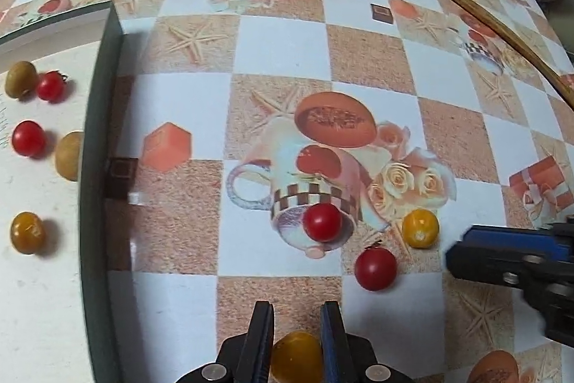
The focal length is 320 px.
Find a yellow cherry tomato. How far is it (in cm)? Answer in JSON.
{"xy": [420, 228], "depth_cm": 17.4}
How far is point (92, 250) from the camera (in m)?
0.133
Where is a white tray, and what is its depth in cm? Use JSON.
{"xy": [54, 308], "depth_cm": 13.5}
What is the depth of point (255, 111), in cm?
18.6
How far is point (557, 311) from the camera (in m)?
0.079
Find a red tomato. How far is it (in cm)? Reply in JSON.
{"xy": [376, 268], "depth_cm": 15.8}
